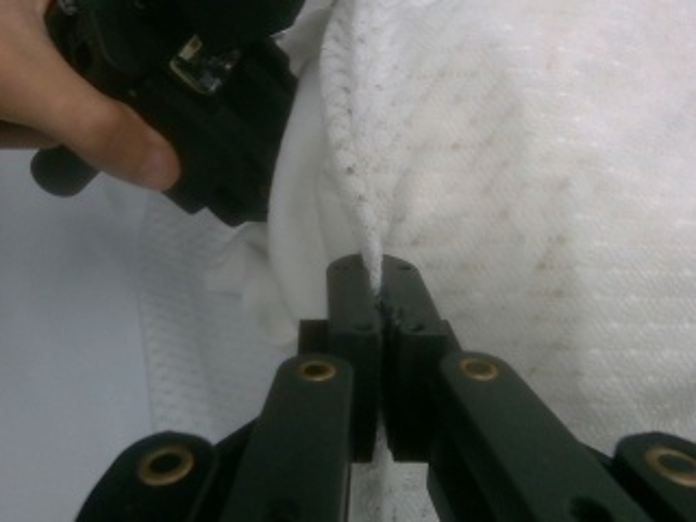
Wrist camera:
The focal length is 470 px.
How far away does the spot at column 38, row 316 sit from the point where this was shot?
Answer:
0.215 m
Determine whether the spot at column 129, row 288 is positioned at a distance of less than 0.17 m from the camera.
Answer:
No
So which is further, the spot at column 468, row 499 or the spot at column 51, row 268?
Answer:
The spot at column 51, row 268
